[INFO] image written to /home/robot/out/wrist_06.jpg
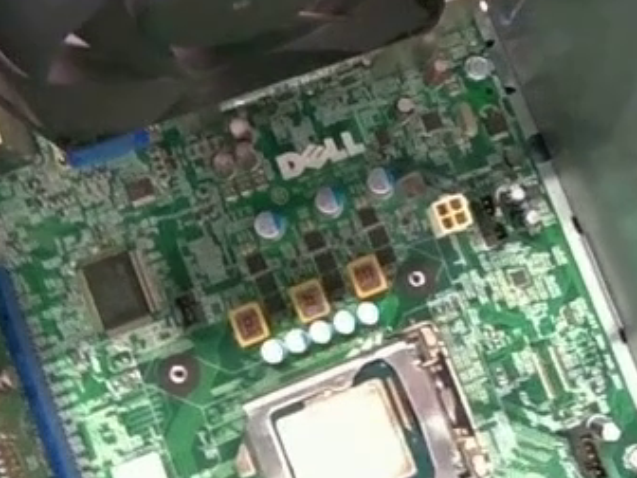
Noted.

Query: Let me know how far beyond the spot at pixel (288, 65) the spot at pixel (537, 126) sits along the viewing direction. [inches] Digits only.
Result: 2.2
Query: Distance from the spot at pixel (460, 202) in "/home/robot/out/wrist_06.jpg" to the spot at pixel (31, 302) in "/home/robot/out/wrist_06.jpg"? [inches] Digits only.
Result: 5.0
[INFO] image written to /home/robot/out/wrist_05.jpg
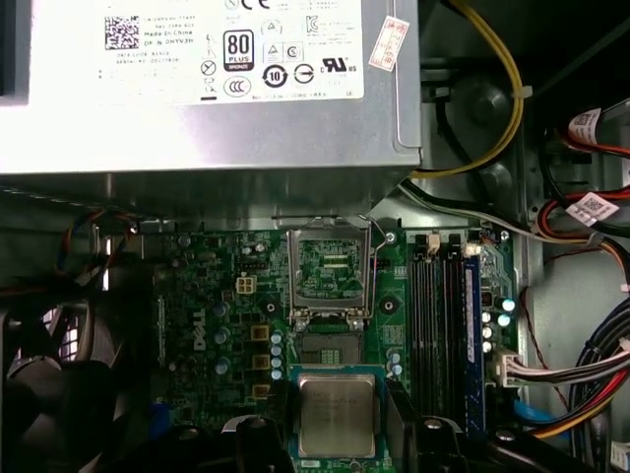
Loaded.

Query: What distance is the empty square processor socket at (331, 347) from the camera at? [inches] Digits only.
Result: 9.6
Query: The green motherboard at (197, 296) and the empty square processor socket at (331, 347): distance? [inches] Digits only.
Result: 3.6
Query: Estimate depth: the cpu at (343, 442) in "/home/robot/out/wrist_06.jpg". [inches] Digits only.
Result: 8.6
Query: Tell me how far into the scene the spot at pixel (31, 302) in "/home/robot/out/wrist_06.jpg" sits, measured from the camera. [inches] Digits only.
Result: 9.0
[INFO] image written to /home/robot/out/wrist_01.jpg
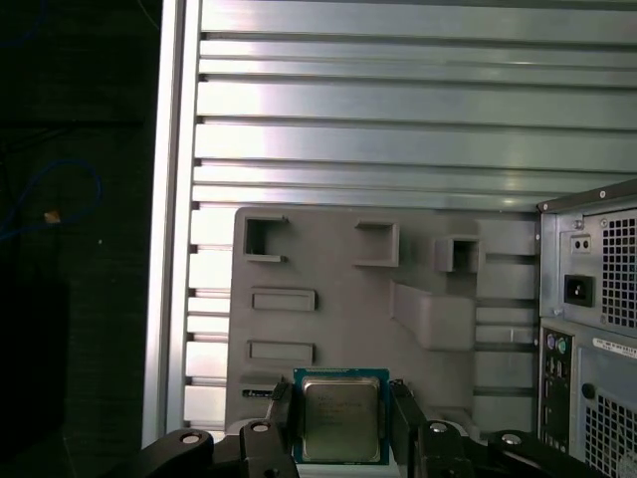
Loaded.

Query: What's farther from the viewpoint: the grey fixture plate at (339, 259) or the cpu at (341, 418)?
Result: grey fixture plate
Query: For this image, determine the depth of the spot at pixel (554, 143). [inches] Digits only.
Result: 14.2
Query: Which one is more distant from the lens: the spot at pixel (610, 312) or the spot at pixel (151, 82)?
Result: spot at pixel (151, 82)
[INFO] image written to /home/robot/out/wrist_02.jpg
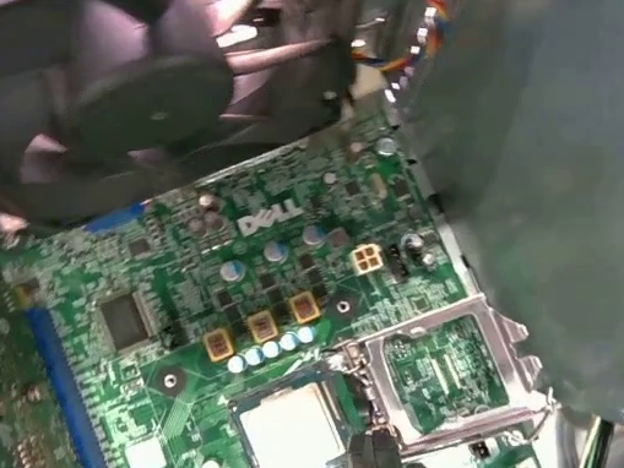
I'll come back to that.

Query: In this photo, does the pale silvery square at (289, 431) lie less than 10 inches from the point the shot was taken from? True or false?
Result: True.
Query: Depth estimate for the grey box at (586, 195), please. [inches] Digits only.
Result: 4.4
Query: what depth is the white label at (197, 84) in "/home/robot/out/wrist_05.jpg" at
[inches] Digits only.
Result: 4.3
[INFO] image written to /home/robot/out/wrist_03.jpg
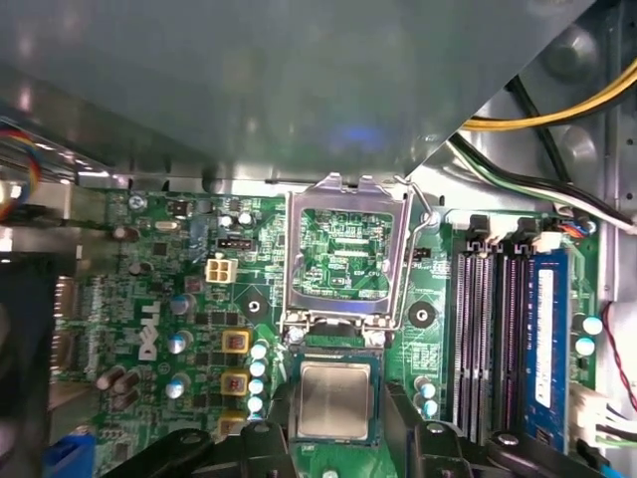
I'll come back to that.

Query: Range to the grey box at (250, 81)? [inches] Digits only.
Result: 3.3
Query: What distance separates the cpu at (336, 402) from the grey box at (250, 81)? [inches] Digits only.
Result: 5.3
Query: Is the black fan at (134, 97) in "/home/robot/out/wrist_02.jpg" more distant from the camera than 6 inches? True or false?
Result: False.
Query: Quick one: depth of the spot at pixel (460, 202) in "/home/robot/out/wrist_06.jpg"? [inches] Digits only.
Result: 8.8
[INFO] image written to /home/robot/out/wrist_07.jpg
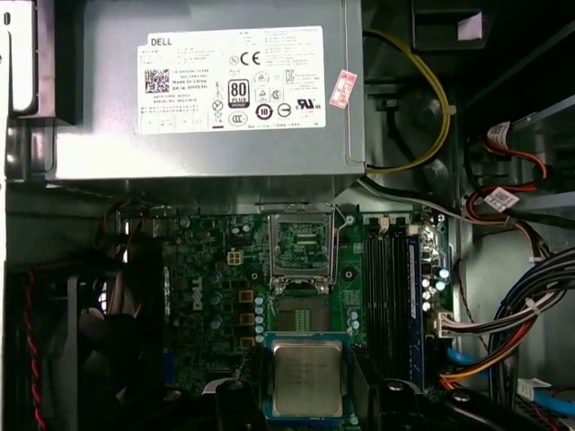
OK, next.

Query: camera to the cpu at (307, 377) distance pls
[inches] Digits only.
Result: 5.9
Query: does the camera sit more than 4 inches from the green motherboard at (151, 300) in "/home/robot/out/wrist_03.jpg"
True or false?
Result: True.
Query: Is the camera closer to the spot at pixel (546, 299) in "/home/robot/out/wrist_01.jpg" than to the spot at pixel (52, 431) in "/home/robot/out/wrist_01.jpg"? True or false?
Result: True.
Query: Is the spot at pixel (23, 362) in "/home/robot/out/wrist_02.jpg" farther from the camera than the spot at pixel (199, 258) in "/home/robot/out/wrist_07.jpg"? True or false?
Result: False.
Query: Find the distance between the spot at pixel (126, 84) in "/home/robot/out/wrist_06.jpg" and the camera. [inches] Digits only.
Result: 6.6
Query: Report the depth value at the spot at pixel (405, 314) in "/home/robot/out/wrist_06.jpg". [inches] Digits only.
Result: 9.0
